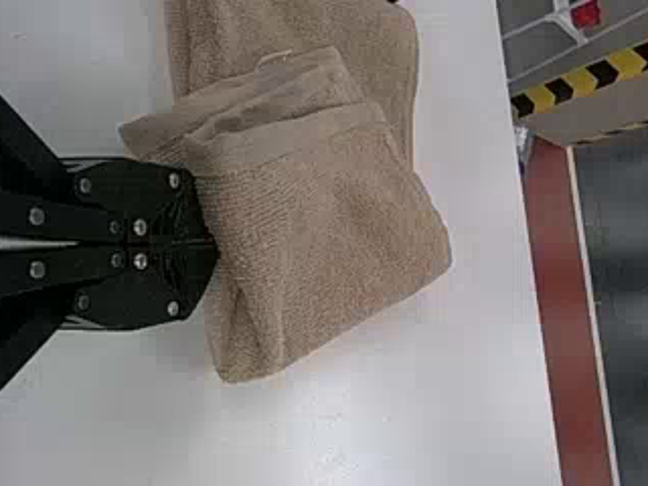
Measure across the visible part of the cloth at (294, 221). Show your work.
True size ≈ 15.2 cm
Endpoints: (226, 79), (346, 329)
Size in pixels = √((346 − 226)² + (329 − 79)²) = 277 px
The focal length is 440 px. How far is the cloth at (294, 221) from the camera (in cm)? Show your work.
Distance from the camera = focal length × true size / size in pixels = 440 × 15.2 / 277 = 24.1 cm
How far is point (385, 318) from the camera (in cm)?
32.1
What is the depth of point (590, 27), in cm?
193.9
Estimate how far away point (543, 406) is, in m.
0.457
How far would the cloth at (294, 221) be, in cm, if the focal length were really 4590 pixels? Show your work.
Distance from the camera = focal length × true size / size in pixels = 4590 × 15.2 / 277 = 251.9 cm
